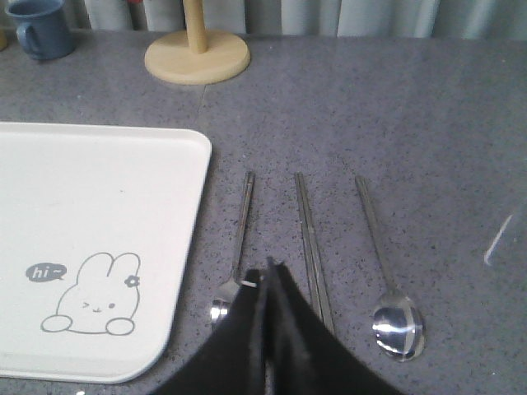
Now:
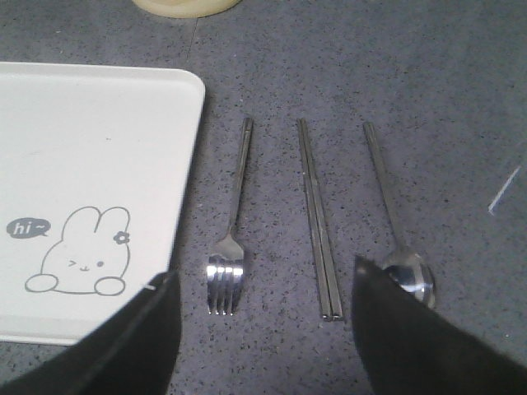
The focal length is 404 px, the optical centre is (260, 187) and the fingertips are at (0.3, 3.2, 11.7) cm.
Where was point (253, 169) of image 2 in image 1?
[254, 218]
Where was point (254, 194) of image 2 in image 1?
[255, 241]
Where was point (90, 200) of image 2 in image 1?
[103, 246]
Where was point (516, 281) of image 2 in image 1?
[501, 322]
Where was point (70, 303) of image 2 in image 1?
[82, 342]
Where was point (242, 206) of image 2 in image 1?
[244, 251]
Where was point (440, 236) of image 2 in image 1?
[428, 280]
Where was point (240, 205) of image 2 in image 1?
[243, 251]
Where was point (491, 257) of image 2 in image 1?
[476, 300]
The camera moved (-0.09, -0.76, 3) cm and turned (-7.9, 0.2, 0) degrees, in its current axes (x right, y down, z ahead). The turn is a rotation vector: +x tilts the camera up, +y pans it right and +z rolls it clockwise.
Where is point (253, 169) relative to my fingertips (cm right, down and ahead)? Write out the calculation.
In image 1: (254, 218)
Lens distortion: small
Without the rotation = (254, 218) rotated by (7.9, -0.2, 0) degrees = (253, 162)
Shift in y = 162 - 169 = -7 px, too small to triangulate
Depth by eye ≈ 34.4 cm
Right of the camera = (x - centre x) × depth / focal length = (253 - 260) × 34.4 / 404 = -0.6 cm
Down from the camera = (y - centre y) × depth / focal length = (169 - 187) × 34.4 / 404 = -1.5 cm
From the fingertips = (right, down, depth) - fingertips = (-0.6, -1.5, 34.4) - (0.3, 3.2, 11.7) = (-0.9, -4.7, 22.7) cm
Is that point where the fingertips would close? no
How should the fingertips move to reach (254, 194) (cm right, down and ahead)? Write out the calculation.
In image 1: (255, 241)
Lens distortion: small
Without the rotation = (255, 241) rotated by (7.9, -0.2, 0) degrees = (254, 185)
Shift in y = 185 - 194 = -9 px, too small to triangulate
Depth by eye ≈ 32.7 cm
Right of the camera = (x - centre x) × depth / focal length = (254 - 260) × 32.7 / 404 = -0.5 cm
Down from the camera = (y - centre y) × depth / focal length = (194 - 187) × 32.7 / 404 = 0.6 cm
From the fingertips = (right, down, depth) - fingertips = (-0.5, 0.6, 32.7) - (0.3, 3.2, 11.7) = (-0.8, -2.6, 21.0) cm
Is that point where the fingertips would close? no
